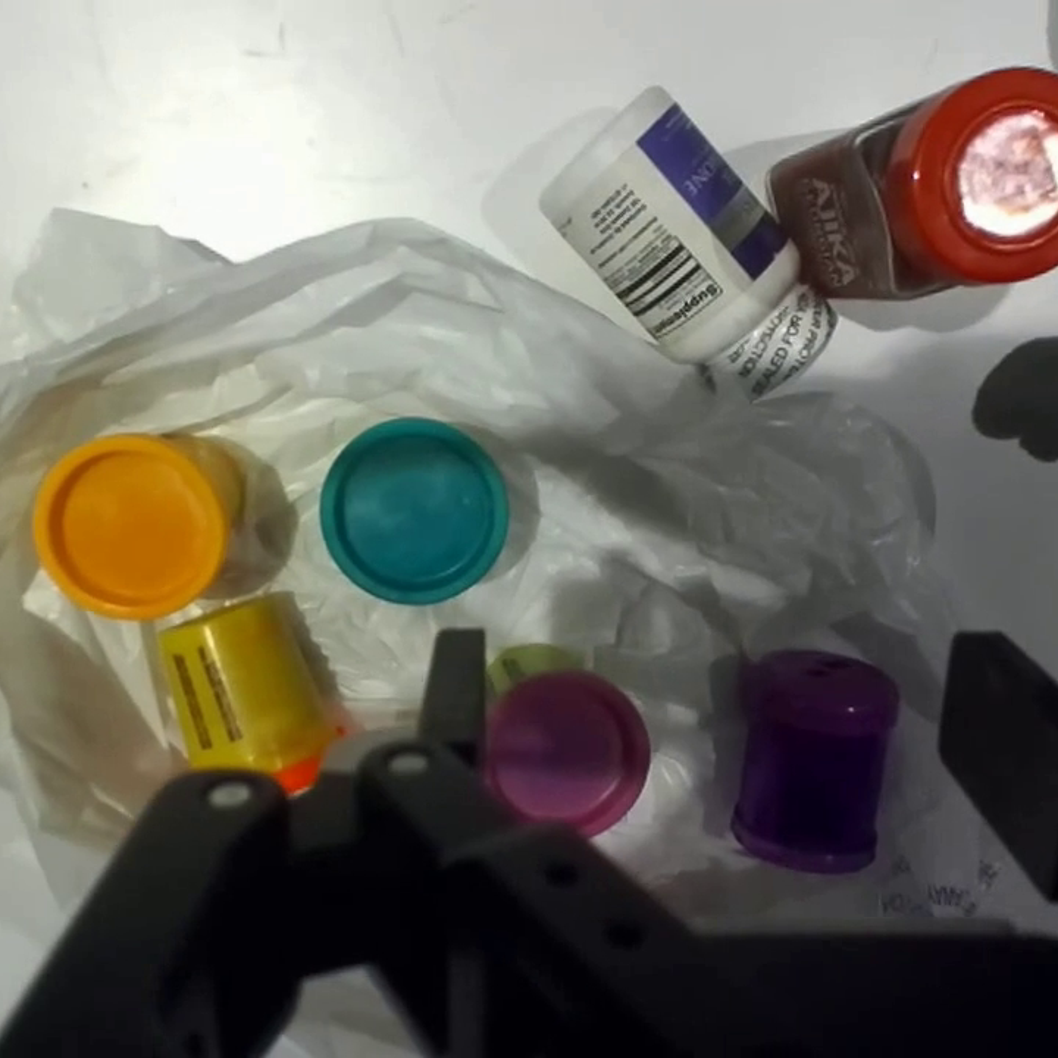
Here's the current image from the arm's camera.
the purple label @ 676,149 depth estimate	281 millimeters
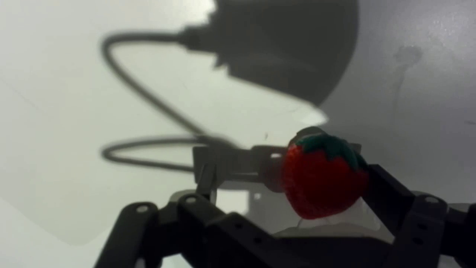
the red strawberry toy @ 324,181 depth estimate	140 millimeters
